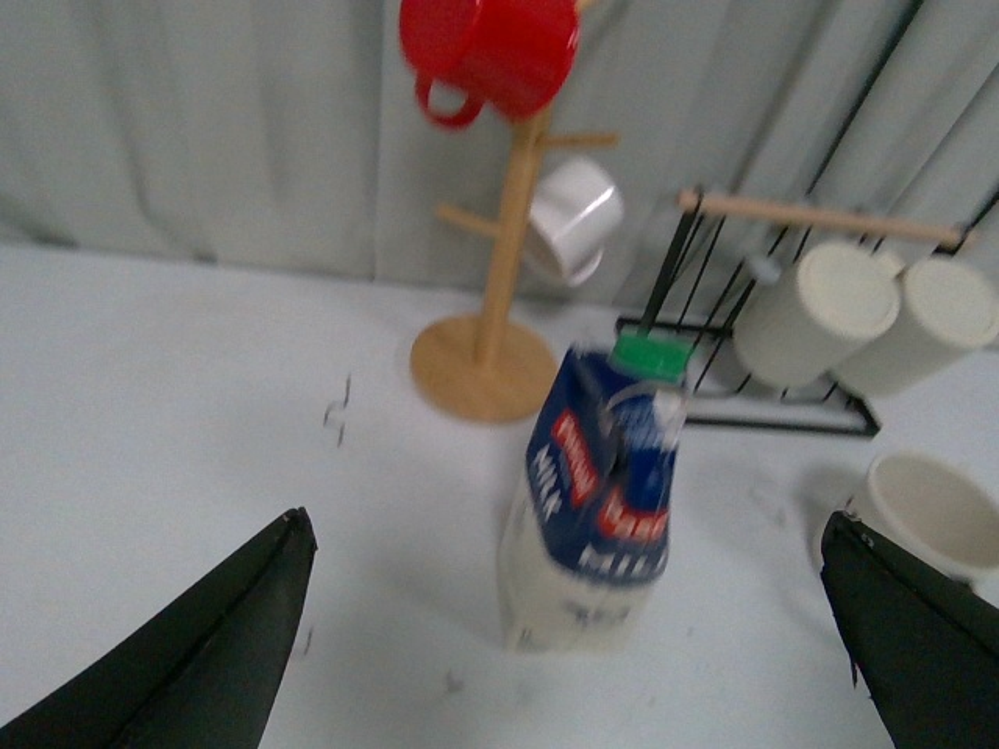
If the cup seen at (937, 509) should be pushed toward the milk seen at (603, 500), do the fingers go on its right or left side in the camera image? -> right
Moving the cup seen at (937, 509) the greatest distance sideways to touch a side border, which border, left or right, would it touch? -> left
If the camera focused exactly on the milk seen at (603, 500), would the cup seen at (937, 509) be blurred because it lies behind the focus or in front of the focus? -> behind the focus
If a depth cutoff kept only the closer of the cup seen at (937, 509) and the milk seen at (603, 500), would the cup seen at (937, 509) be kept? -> no
